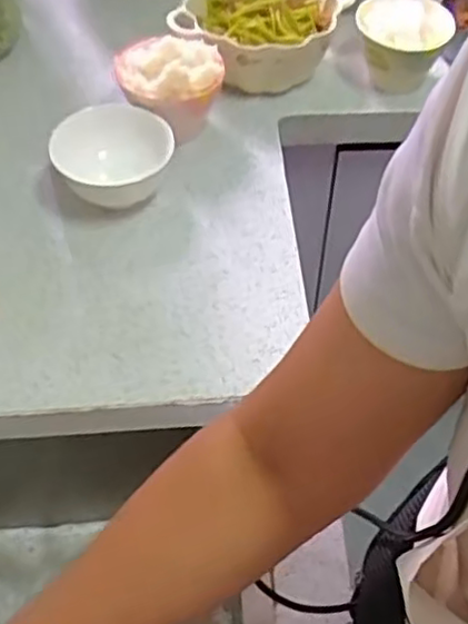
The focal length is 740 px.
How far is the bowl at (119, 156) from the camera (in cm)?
80.1
